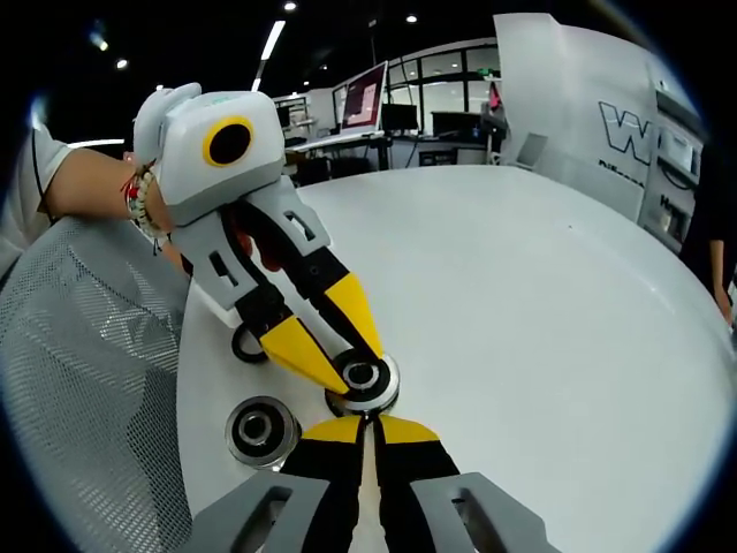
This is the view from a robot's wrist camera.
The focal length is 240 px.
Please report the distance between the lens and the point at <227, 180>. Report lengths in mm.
Looks like 99 millimetres.

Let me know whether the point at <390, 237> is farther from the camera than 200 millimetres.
Yes

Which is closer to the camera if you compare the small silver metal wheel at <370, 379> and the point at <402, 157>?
The small silver metal wheel at <370, 379>, by the look of it.

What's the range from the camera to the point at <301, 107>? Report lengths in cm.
That's 393.0 centimetres.

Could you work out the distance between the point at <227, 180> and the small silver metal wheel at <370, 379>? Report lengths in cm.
roughly 13.0 centimetres

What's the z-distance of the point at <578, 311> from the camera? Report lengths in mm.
It's about 171 millimetres away.

